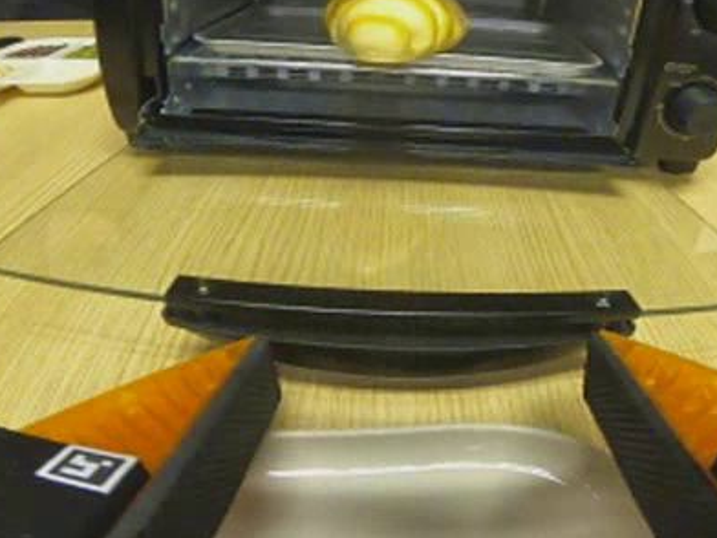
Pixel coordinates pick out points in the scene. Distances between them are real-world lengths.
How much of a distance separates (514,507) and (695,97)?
259mm

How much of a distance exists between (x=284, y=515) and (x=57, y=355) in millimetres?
107

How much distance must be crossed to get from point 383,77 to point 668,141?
16.9cm

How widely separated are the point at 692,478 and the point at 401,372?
108 mm

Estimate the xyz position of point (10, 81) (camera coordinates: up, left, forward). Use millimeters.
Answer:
(165, 318, 433)

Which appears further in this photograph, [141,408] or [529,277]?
[529,277]

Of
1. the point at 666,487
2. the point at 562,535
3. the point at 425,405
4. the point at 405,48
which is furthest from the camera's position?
the point at 405,48

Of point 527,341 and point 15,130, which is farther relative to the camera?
point 15,130

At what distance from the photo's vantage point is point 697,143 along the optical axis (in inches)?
11.51

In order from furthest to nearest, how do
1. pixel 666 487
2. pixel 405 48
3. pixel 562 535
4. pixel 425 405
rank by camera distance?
pixel 405 48, pixel 425 405, pixel 562 535, pixel 666 487

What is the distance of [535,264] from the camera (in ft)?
0.849

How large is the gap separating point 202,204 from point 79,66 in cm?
31.2

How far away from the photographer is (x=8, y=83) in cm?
43.0

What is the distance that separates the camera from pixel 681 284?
0.240m

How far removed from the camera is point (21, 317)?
20.6 cm

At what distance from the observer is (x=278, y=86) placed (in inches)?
12.60

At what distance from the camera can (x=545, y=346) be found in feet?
0.575

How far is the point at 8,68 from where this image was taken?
0.464m

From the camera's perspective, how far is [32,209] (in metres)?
0.278

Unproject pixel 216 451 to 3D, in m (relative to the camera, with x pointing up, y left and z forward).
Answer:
(-0.044, 0.029, 0.113)

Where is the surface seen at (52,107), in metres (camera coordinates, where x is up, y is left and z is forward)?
(0.132, 0.253, 0.414)

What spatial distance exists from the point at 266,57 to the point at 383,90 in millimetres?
71

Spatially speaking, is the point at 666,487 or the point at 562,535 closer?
the point at 666,487
